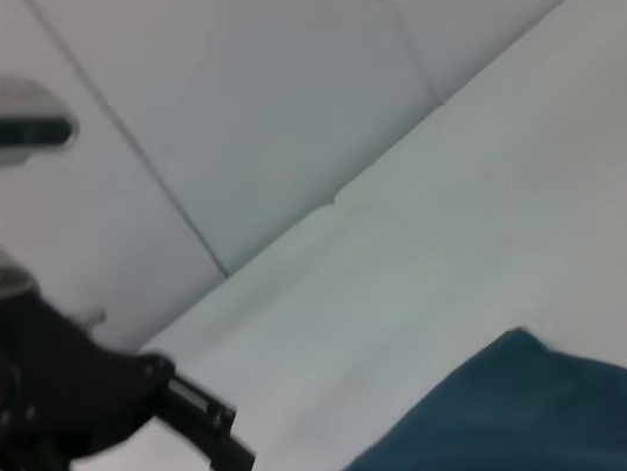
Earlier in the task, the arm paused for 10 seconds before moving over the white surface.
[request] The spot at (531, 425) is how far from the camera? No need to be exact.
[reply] The spot at (531, 425) sits about 431 millimetres away.
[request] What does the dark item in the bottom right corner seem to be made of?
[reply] It seems to be made of fabric.
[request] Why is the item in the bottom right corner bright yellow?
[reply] It isn't; it's dark blue.
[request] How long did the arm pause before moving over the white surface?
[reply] 10 seconds
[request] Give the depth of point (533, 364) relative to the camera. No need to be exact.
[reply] It's 472 millimetres away.
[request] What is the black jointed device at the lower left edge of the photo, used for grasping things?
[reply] Gripper
